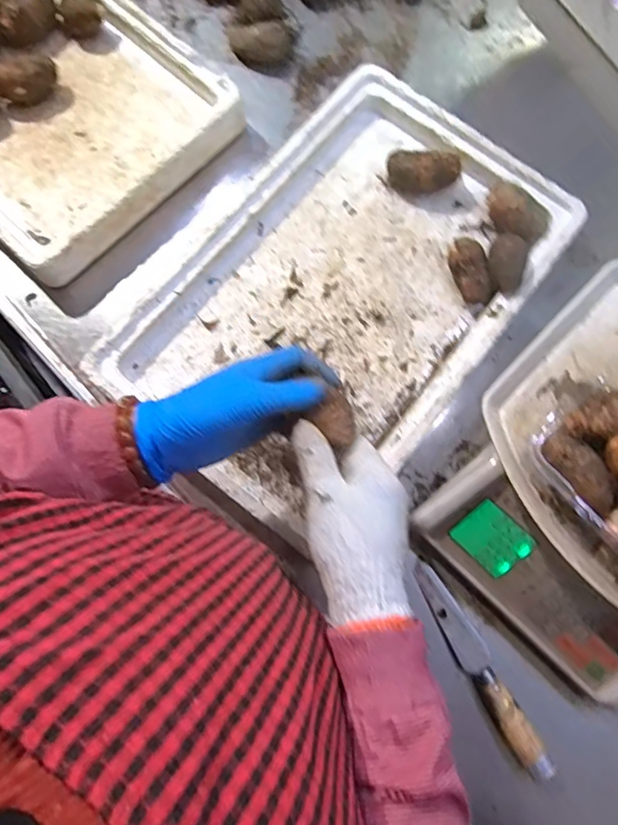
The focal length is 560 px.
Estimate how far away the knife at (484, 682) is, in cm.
50.6
